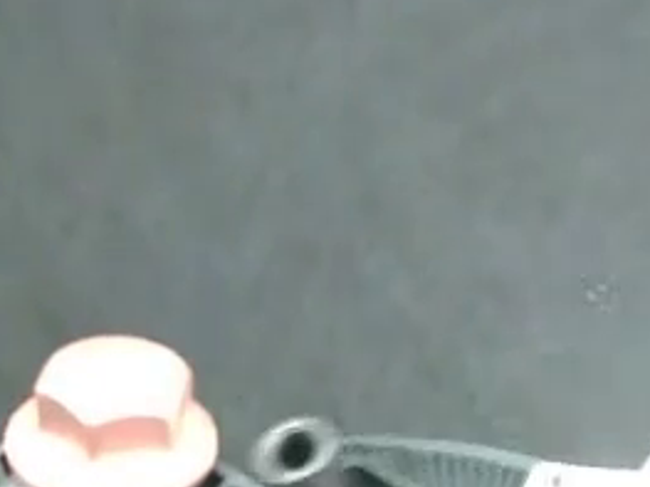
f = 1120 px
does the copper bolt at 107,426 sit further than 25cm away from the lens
no
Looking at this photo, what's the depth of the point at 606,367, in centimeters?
34.5cm
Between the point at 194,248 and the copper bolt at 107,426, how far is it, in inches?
8.5in
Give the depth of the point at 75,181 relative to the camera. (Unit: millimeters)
318mm
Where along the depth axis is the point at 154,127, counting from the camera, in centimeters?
32.9cm
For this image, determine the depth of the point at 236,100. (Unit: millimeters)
340mm
